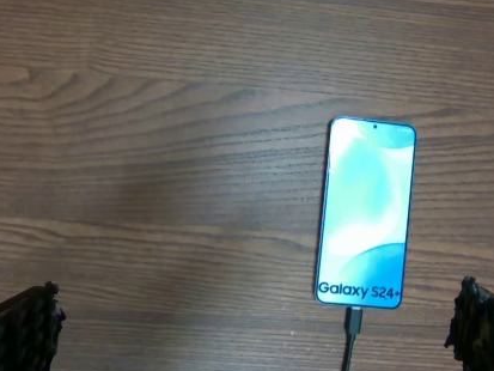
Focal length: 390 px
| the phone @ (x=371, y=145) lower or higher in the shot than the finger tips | higher |
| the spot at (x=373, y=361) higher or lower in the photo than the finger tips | lower |
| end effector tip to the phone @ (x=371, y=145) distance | 264 millimeters |
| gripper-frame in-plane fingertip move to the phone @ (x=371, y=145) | right by 108 millimeters, then down by 53 millimeters |
